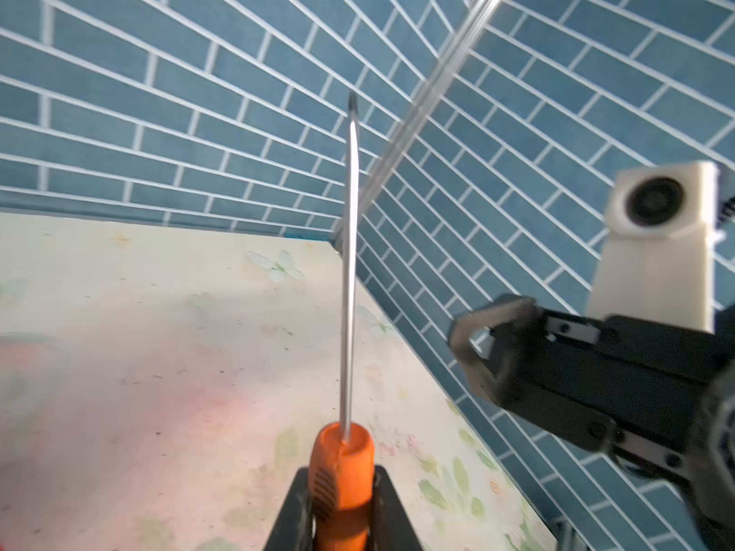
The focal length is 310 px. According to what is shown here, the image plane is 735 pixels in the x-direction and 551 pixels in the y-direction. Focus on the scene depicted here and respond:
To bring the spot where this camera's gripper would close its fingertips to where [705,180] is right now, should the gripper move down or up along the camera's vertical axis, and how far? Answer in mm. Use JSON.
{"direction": "up", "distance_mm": 95}

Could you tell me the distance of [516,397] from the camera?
181 mm

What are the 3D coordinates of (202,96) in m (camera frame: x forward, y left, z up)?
(0.411, 0.224, 0.224)

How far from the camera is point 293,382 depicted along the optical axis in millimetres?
405

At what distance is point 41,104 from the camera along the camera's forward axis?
1.024 ft

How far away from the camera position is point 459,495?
1.469ft

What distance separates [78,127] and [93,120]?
18 mm

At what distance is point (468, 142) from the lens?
0.621m

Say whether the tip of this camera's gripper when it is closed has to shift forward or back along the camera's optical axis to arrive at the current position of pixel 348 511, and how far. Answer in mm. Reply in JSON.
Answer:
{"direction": "back", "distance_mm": 23}

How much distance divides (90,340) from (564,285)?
25.82 inches

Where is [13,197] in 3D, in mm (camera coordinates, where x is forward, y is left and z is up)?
(340, 427, 89)

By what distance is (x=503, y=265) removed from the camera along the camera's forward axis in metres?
0.593

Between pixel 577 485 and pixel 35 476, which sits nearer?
pixel 35 476

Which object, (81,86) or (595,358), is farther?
(81,86)

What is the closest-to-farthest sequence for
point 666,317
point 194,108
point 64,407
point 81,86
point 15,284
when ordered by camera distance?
1. point 666,317
2. point 64,407
3. point 15,284
4. point 81,86
5. point 194,108

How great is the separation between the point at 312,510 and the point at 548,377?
15.9cm

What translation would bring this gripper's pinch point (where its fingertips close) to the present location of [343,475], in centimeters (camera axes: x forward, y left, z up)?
(-2.3, -0.4, 1.5)

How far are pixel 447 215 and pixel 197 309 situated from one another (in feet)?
1.607

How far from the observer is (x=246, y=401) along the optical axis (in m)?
0.345

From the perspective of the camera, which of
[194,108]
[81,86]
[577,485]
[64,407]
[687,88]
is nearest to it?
[64,407]

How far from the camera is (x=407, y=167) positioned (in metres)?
0.693

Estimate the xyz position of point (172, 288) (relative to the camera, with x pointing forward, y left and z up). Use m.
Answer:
(0.387, 0.261, -0.017)

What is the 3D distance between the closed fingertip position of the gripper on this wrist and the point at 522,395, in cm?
13.2

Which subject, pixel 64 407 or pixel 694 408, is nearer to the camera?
pixel 694 408

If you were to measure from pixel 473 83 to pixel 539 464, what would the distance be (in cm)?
66.1

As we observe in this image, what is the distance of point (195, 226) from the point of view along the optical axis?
1.746 feet

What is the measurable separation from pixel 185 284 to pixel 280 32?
0.343 m
